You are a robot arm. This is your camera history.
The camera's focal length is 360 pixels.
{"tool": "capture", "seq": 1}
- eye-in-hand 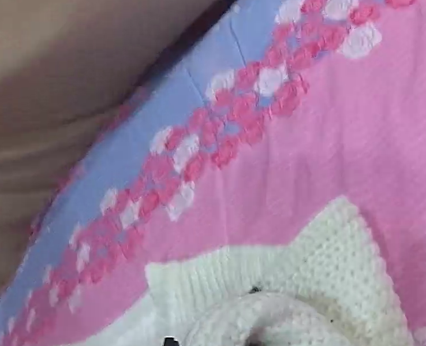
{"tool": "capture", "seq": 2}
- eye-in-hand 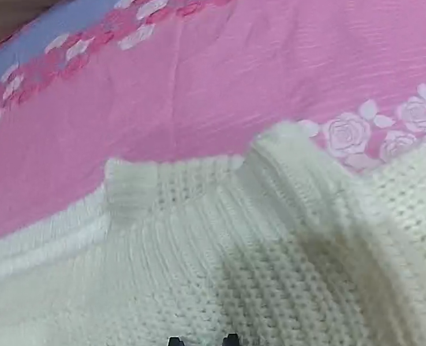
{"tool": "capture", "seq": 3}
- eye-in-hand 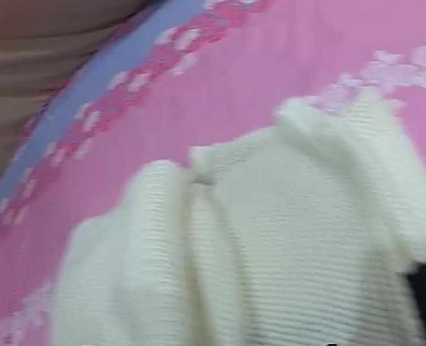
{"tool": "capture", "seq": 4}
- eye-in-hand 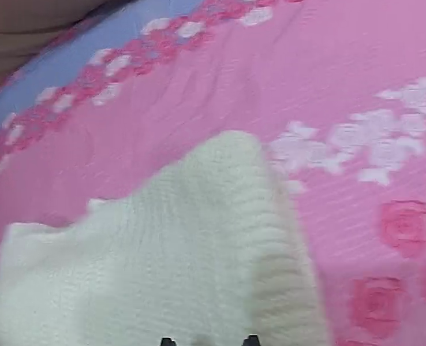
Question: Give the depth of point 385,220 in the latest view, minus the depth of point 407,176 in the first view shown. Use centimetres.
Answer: 2.7

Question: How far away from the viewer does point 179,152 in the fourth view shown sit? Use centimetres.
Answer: 30.7

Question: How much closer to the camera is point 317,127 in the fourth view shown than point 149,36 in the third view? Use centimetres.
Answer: 30.2

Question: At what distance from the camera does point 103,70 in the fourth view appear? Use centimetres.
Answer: 45.6

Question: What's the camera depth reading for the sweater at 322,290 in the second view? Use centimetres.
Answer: 10.8

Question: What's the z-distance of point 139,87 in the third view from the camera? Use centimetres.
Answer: 49.0

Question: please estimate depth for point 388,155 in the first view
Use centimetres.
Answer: 18.6

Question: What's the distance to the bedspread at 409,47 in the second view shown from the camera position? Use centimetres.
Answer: 19.3

